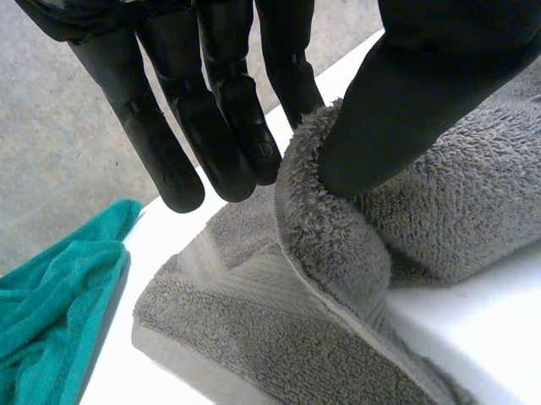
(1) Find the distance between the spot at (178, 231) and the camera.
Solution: ~46.0 cm
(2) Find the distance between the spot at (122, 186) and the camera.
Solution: ~65.7 cm
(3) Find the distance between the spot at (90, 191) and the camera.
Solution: ~63.5 cm
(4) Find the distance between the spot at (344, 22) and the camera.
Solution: ~76.9 cm
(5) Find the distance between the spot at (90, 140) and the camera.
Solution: ~61.4 cm
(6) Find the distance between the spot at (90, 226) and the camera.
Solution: ~56.5 cm
